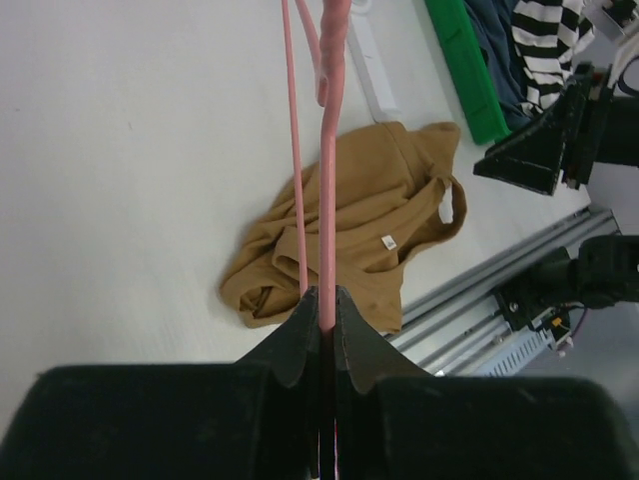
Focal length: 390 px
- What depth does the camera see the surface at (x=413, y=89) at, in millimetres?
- ~567 millimetres.
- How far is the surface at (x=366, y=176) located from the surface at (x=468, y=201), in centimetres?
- ~20.4 centimetres.
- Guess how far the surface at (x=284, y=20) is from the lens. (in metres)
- ~0.467 metres.
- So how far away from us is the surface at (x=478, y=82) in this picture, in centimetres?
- ~57.0 centimetres.
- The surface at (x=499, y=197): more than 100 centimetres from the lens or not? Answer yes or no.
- No.
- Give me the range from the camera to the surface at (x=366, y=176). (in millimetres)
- ~455 millimetres.
